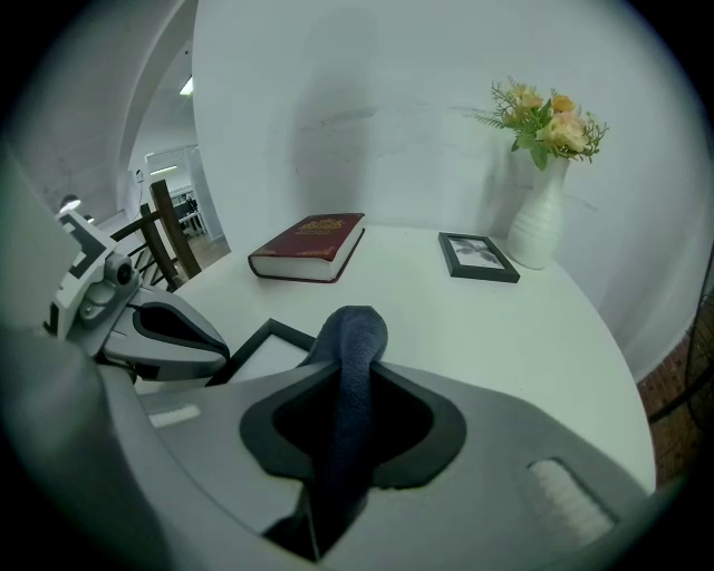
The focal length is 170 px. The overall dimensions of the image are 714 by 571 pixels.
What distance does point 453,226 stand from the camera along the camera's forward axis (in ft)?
1.23

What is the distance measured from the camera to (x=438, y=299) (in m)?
0.20

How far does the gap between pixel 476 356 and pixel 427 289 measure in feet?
0.34

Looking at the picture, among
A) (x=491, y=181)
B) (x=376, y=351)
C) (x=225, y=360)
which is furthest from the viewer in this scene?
(x=491, y=181)

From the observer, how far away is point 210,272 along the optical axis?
318mm

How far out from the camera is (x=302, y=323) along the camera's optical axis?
0.18 meters

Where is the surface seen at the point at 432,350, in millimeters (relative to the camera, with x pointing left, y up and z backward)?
(-71, -65, -144)

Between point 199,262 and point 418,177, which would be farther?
point 199,262

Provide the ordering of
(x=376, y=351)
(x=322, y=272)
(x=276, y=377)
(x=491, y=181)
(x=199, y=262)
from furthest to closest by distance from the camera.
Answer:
(x=199, y=262), (x=491, y=181), (x=322, y=272), (x=376, y=351), (x=276, y=377)

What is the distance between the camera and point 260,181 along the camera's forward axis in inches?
18.73

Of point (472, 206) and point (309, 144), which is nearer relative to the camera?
point (472, 206)

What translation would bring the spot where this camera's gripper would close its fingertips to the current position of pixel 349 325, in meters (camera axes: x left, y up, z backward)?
(-0.002, 0.022, -0.010)

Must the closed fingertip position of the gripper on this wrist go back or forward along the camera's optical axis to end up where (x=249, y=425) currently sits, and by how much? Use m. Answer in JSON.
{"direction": "back", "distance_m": 0.070}

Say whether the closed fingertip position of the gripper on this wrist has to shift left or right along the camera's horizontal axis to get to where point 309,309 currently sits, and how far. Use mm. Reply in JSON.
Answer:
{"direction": "left", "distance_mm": 51}

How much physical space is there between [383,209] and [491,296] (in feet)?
1.06

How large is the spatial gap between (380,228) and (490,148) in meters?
0.32

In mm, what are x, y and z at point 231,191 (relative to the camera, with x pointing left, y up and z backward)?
(501, 364, -539)

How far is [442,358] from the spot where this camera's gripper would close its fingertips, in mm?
91

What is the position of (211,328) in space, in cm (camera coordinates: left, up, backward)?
(13.9, -4.5, -13.0)

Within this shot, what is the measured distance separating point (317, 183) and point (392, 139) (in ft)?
0.74

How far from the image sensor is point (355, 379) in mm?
91

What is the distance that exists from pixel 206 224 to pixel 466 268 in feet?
16.21

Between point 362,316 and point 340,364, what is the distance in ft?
0.13

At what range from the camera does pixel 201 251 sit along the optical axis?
2.95m

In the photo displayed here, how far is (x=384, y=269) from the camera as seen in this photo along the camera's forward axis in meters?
0.26

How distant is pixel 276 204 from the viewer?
0.51 meters

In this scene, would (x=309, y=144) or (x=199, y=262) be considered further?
(x=199, y=262)
